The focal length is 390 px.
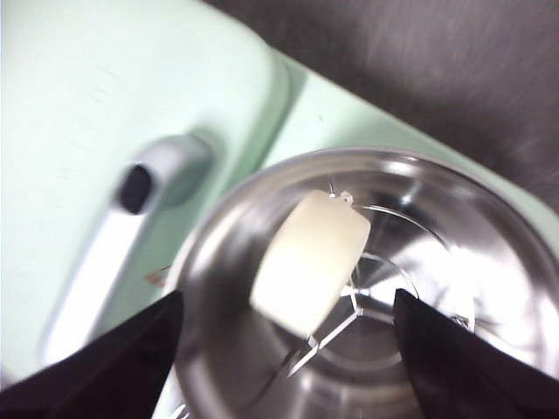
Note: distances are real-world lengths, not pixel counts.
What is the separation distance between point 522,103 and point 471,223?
0.146 meters

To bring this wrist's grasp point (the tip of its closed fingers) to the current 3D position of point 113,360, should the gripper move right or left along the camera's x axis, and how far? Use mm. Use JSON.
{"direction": "left", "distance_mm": 37}

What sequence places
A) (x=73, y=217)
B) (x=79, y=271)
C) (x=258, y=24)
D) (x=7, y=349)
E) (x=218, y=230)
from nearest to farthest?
1. (x=218, y=230)
2. (x=79, y=271)
3. (x=73, y=217)
4. (x=7, y=349)
5. (x=258, y=24)

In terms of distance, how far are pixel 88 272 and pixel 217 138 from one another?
0.267ft

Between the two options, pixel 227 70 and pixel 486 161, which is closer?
pixel 227 70

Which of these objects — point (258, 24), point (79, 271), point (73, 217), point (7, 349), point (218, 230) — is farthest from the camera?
point (258, 24)

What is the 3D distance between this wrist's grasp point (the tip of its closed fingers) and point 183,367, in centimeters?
6.3

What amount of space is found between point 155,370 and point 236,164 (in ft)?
0.333

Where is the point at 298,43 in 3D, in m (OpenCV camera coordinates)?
(0.008, -0.114, 0.273)

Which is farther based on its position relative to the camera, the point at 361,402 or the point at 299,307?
the point at 361,402

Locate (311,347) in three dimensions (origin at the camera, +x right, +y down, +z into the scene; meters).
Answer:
(0.013, 0.076, 0.214)

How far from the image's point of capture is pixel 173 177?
16.3cm

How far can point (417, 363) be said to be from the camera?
0.102 meters

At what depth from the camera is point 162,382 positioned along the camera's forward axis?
10.8 cm

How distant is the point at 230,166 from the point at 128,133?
5.4 centimetres

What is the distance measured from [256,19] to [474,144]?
170 millimetres

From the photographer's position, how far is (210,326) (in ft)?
0.544

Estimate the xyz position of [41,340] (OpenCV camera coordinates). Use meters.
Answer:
(-0.114, 0.062, 0.184)

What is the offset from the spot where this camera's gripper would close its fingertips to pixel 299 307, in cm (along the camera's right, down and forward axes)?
(0.4, 1.0, 3.4)

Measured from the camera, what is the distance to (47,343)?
182mm

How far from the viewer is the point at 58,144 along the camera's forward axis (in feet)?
0.666

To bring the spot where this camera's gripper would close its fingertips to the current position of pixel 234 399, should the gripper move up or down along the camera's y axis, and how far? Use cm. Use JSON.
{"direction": "down", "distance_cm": 5.5}

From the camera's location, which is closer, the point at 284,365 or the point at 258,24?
the point at 284,365

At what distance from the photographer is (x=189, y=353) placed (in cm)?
15.9

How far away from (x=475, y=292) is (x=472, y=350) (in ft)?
0.292

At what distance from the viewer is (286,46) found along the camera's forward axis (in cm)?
27.5

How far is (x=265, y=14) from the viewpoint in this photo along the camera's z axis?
0.274 m
